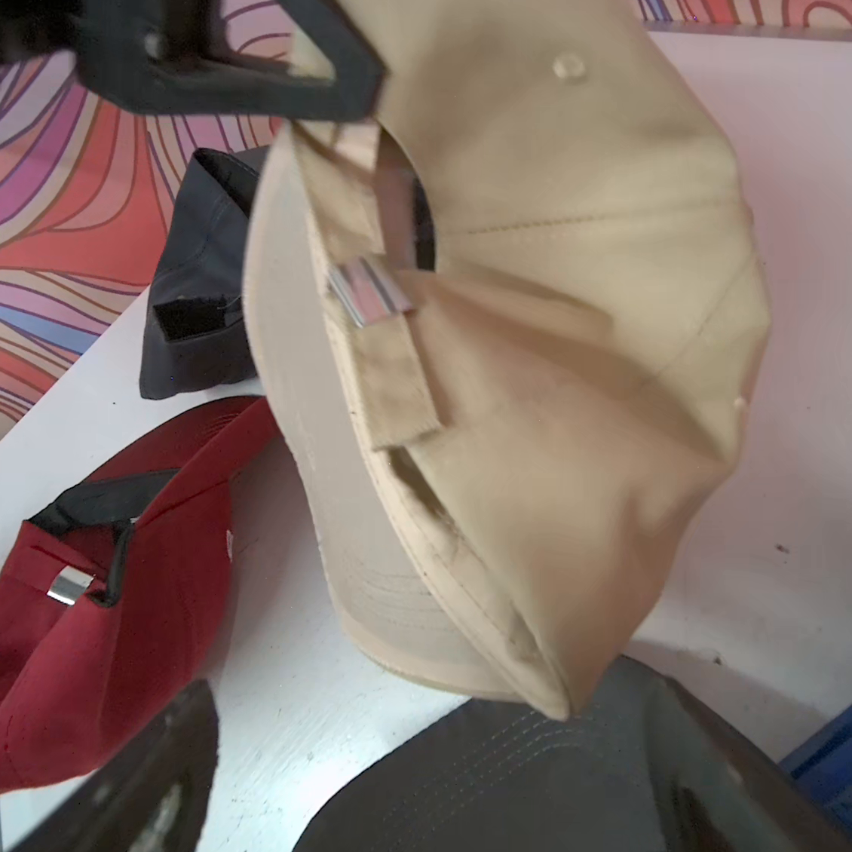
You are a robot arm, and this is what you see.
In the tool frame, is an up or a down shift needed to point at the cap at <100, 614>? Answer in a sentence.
In gripper coordinates, the vertical direction toward the cap at <100, 614> is down.
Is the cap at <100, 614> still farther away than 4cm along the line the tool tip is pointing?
Yes.
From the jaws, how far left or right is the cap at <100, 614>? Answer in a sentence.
To be in line with the cap at <100, 614>, the fingertips should slide 13.1cm to the left.
